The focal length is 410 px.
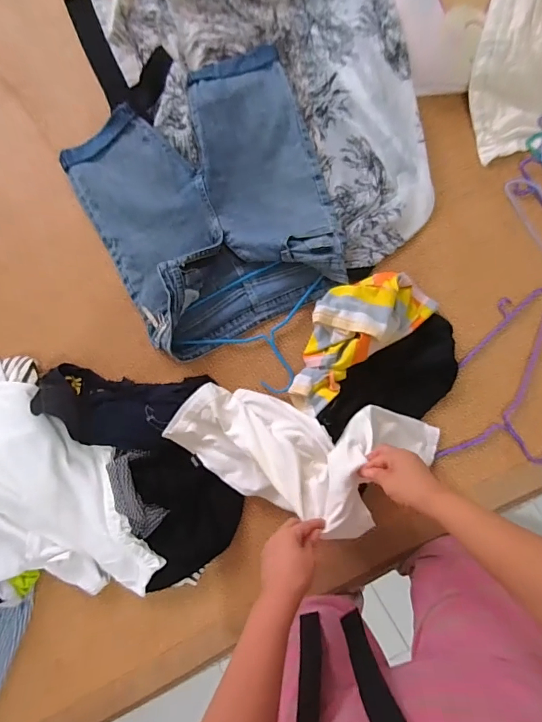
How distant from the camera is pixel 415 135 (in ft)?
2.282

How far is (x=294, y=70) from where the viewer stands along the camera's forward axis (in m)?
0.757

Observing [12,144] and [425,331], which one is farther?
[12,144]

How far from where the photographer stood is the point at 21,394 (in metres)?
0.714

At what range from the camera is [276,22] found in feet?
2.492

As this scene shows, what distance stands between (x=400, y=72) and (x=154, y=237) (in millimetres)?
500

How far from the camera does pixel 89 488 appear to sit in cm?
72.2

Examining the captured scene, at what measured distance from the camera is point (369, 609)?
41.95 inches

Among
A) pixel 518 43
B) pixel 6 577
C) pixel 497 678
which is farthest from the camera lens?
pixel 6 577

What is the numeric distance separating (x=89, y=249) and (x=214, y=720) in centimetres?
73.1

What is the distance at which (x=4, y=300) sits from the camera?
31.40 inches

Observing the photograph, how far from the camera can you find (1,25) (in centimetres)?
78.7

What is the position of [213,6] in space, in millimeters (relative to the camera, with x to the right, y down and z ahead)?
(-107, -660, 771)

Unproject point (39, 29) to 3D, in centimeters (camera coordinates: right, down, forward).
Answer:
(-43.8, -62.5, 78.2)

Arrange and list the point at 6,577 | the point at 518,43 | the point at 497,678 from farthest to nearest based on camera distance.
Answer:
1. the point at 6,577
2. the point at 518,43
3. the point at 497,678

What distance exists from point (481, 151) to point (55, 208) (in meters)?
0.776

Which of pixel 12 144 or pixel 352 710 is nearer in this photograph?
pixel 352 710

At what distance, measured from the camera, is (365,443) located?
630mm

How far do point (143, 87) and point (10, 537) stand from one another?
84.9 cm

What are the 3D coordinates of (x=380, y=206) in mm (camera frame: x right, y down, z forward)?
(193, -273, 730)

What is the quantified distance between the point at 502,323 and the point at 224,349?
0.485m

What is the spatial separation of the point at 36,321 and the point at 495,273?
33.16 inches
